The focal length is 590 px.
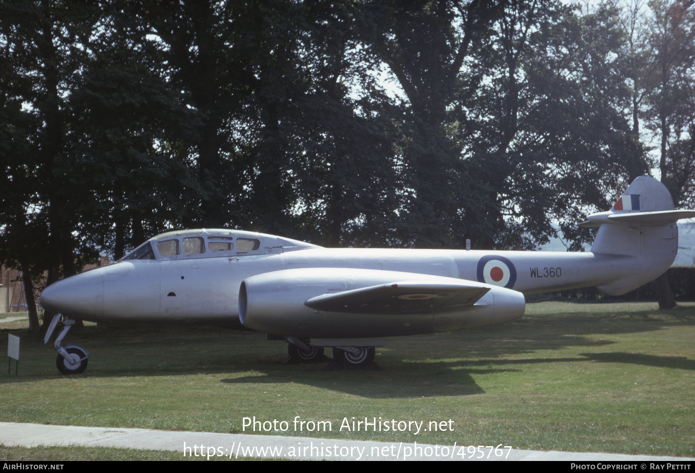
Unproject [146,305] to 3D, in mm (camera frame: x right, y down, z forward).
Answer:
(-4074, 1396, 11867)

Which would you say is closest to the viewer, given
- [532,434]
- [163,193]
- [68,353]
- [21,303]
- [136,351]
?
[532,434]

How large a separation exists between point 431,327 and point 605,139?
19510mm

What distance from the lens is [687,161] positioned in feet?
91.0

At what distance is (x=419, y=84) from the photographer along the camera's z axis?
28.1 meters

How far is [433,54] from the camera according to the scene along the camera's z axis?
2792 centimetres

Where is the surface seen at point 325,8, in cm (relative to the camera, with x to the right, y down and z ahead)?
(-88, -919, 2350)

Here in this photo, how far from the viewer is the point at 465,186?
24.6 meters

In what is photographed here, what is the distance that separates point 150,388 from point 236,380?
156cm

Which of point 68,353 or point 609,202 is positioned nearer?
point 68,353

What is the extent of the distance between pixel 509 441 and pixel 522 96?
25444 mm

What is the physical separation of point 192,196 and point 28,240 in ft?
22.7

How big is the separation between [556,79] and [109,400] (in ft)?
86.5

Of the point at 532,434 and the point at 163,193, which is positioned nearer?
the point at 532,434

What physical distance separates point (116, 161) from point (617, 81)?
2323 centimetres

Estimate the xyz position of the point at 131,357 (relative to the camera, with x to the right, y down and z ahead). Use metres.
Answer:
(-5.48, 3.06, 14.84)

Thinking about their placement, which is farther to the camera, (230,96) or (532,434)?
(230,96)

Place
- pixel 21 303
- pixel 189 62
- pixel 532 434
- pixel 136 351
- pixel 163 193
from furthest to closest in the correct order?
pixel 21 303, pixel 189 62, pixel 163 193, pixel 136 351, pixel 532 434

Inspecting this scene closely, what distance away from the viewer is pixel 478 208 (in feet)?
80.2

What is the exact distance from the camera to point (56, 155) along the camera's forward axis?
64.5 feet

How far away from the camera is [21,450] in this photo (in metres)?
5.36

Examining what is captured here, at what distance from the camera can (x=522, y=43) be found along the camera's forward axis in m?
29.2

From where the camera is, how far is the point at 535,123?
1106 inches
